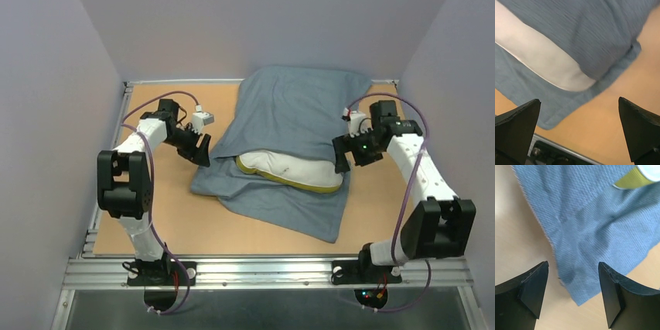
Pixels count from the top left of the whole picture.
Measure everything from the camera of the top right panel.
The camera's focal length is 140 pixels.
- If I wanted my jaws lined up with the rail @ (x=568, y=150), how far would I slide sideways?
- left 3.7 centimetres
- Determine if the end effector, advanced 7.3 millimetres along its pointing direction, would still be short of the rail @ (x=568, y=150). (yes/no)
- yes
